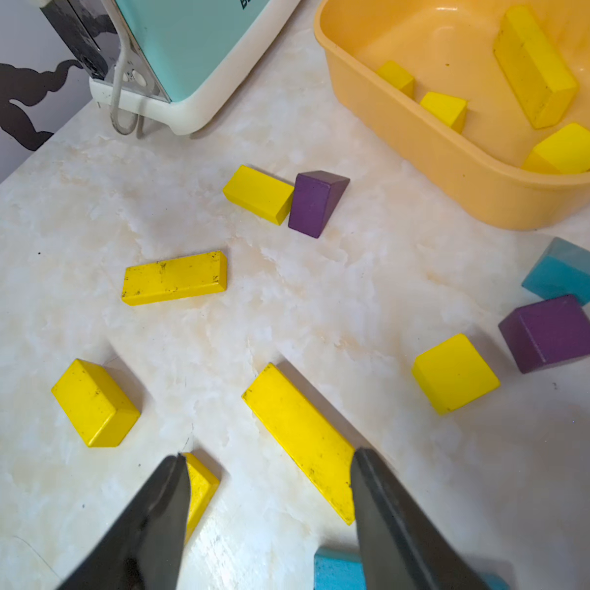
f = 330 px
Query: Range to the small cube at (548, 330)? Use a full sentence.
Result: Looking through the camera, the small cube at (548, 330) is about 0.172 metres away.
Query: Estimate the camera's range to the small block at (191, 275). Use a full sentence.
Result: The z-distance from the camera to the small block at (191, 275) is 0.267 metres.
Query: To grab the small block at (191, 275), do I steer left or right? Use a full sentence.
Result: To bring the tool in line with the small block at (191, 275), nudge it left.
Query: Does the small cube at (548, 330) lie left or right of the jaws? Use a full sentence.
Result: Compared with the jaws, the small cube at (548, 330) is off to the right.
